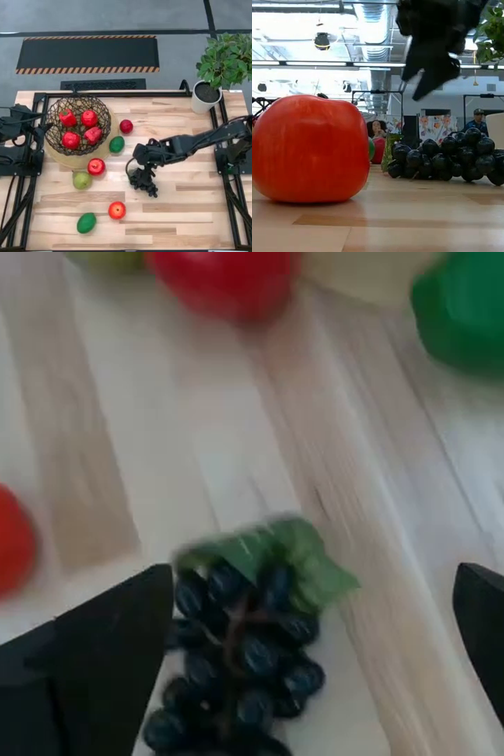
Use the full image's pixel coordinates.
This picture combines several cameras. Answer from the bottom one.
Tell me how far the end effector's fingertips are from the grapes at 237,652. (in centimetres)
approximately 9.3 centimetres
